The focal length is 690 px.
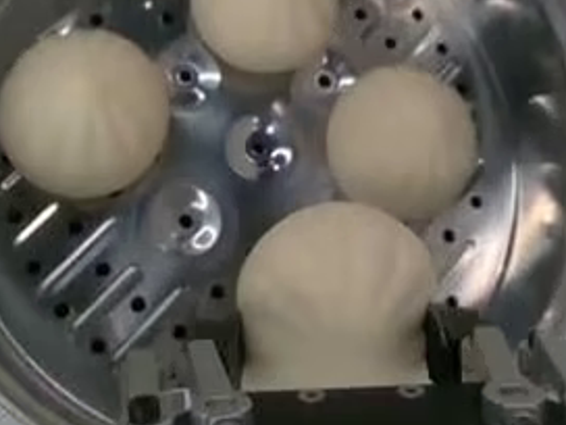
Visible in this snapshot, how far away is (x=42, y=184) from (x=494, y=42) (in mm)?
228

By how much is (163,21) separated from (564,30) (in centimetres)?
19.6

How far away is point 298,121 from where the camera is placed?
0.35 metres

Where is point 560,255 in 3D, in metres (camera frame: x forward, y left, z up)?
(0.296, -0.121, -0.018)

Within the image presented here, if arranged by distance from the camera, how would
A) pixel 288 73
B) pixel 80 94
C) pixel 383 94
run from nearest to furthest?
pixel 80 94, pixel 383 94, pixel 288 73

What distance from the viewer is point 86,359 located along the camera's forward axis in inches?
12.24

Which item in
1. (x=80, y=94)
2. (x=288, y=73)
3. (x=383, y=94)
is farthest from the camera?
(x=288, y=73)

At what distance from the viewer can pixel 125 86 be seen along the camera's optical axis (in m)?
0.29

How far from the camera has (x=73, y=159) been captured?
29.0 cm

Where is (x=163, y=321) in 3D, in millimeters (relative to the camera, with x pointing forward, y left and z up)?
(322, 55, -50)

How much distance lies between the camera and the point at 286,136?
34.7cm

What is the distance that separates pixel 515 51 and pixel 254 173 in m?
0.14

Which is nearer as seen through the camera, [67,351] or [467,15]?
[67,351]

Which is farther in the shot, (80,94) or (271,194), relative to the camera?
(271,194)

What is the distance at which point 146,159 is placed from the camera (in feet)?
1.01

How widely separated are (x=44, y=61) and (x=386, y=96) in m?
0.15

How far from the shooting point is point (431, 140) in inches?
12.21

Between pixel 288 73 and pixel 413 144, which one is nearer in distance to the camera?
pixel 413 144

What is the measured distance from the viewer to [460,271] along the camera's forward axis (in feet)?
1.11

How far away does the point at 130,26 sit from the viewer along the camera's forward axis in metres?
0.34

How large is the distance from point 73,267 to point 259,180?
96mm

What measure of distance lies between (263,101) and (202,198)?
0.194ft

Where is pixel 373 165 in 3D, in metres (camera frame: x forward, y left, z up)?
(0.315, -0.042, 0.022)
